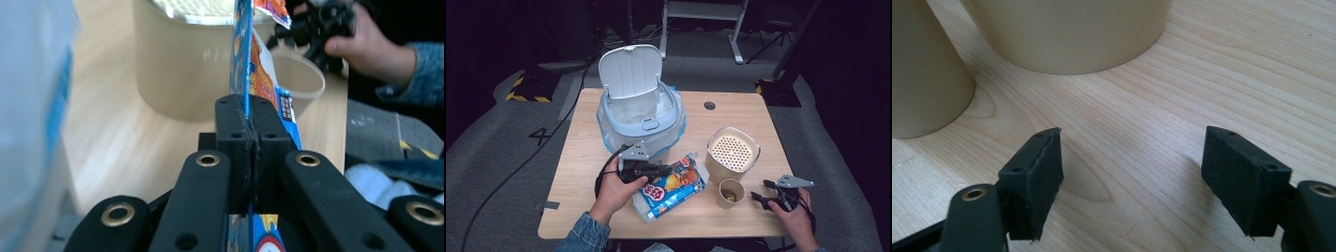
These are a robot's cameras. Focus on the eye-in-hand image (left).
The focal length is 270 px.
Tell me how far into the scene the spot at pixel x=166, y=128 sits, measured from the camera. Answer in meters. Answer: 0.306 m
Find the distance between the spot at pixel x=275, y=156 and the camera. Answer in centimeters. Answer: 8.6 cm
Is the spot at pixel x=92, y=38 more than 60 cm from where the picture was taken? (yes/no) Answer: no
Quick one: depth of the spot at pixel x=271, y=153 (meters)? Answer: 0.086 m
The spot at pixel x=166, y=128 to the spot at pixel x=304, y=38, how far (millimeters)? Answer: 258 mm
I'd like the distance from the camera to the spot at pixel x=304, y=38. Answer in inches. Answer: 16.4 in
